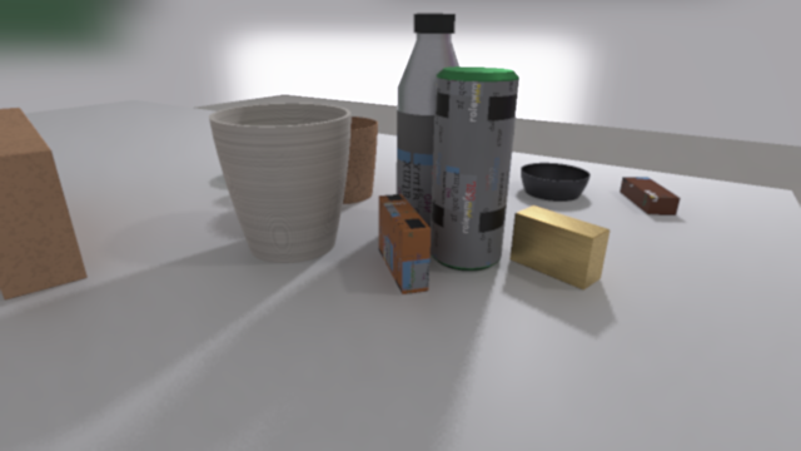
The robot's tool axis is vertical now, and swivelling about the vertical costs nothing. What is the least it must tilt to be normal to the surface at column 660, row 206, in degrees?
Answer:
90 deg
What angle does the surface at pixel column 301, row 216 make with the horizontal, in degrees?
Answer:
80 deg
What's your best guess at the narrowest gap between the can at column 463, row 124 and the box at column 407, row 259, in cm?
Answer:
1.6 centimeters
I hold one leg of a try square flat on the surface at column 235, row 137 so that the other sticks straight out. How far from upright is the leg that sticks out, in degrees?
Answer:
87 deg
